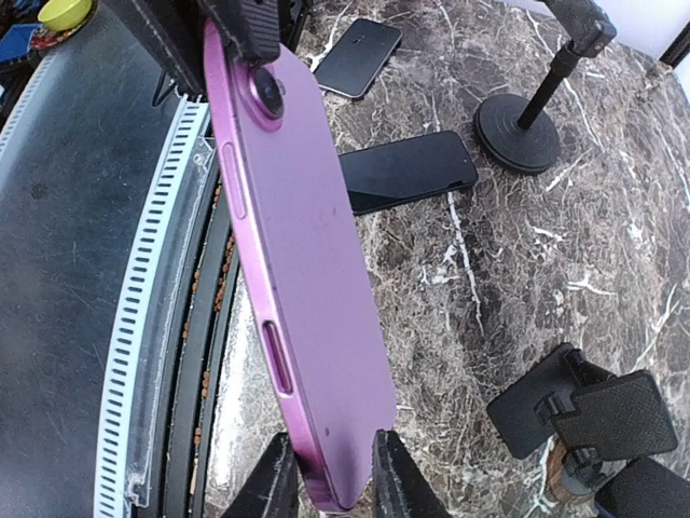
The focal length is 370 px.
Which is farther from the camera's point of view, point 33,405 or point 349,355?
point 33,405

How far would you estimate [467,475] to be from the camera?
29.3 centimetres

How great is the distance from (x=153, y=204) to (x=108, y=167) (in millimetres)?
96

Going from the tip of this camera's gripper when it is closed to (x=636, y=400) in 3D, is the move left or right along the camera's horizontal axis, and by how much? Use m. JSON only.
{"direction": "right", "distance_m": 0.191}

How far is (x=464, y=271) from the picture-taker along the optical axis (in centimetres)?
34.8

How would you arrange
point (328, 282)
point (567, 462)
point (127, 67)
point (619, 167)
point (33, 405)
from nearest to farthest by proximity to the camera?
point (328, 282), point (567, 462), point (33, 405), point (619, 167), point (127, 67)

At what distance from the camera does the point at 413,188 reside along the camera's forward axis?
0.36 meters

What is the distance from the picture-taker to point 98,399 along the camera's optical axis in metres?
0.31

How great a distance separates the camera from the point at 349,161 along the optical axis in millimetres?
377

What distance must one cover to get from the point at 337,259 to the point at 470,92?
39.9 centimetres

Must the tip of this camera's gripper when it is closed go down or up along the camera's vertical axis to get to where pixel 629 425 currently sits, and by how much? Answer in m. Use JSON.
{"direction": "down", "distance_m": 0.058}

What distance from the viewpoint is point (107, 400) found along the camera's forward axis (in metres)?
0.31

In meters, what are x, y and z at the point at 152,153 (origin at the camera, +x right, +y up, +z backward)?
(-0.216, 0.126, -0.391)

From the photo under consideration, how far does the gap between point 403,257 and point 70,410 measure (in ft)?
1.29

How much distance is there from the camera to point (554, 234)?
35.7cm

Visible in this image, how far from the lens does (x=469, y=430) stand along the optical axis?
1.005 feet

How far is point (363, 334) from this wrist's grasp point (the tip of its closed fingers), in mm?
43

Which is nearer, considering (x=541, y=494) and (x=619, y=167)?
(x=541, y=494)

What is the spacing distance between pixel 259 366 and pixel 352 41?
408 mm

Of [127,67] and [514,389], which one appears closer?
[514,389]

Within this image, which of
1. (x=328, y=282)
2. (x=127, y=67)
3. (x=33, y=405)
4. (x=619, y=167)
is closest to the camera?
(x=328, y=282)

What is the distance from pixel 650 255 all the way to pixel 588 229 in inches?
4.29

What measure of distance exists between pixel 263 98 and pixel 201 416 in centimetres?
32.3

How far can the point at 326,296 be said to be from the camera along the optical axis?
10.3 cm

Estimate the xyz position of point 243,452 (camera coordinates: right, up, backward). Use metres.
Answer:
(-0.085, -0.178, -0.304)

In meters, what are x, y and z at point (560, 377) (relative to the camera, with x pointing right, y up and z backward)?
(0.224, -0.116, -0.309)

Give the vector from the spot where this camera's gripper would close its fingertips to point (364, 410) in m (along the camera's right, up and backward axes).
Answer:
(0.009, 0.003, -0.020)
